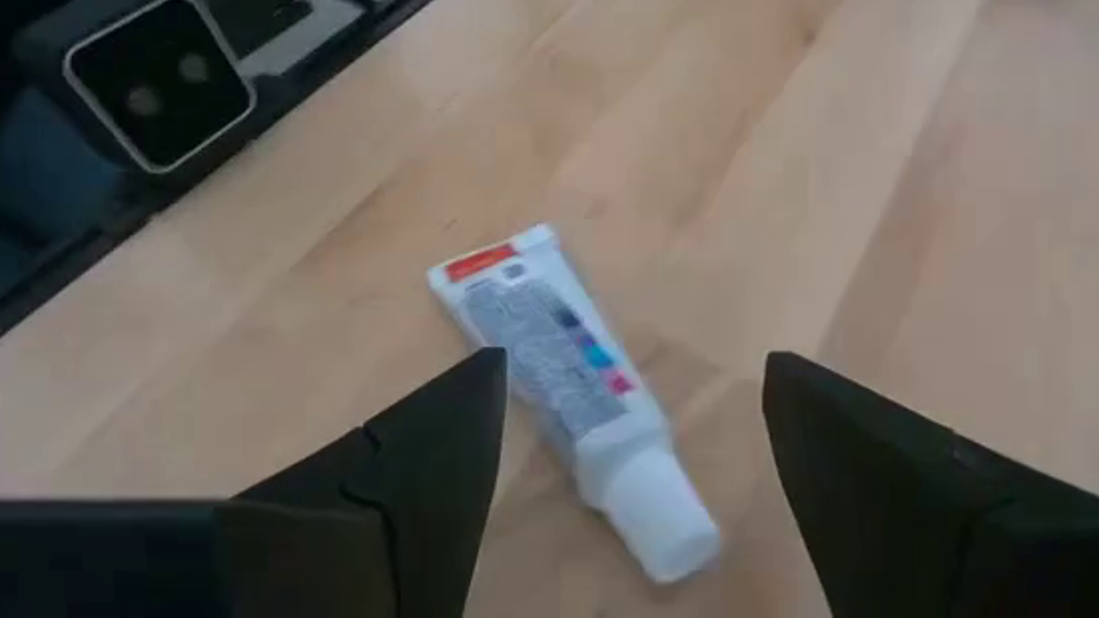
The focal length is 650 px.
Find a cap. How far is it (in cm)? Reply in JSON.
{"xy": [657, 511], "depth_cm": 11.8}
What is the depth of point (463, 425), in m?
0.08
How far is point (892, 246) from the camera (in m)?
0.17
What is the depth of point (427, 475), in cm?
6.8
